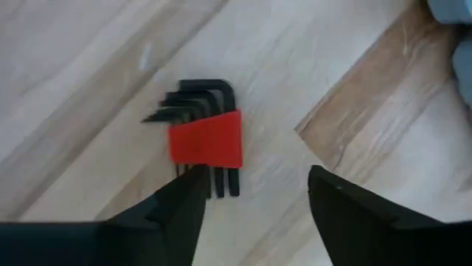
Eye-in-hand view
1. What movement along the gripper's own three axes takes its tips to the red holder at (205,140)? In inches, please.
Left by 1.0 in, up by 0.6 in and forward by 0.2 in.
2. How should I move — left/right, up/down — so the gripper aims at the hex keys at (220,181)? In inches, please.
Left by 0.7 in and down by 0.3 in.
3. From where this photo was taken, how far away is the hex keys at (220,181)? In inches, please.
Roughly 4.8 in.
